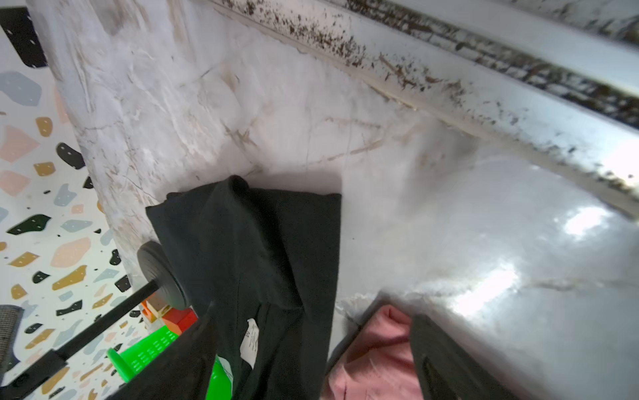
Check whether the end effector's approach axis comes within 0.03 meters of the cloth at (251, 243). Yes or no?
no

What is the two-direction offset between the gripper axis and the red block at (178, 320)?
left by 0.220 meters / down by 0.234 meters

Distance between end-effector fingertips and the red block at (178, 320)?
0.365 meters

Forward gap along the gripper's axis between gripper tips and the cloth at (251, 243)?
0.070 meters

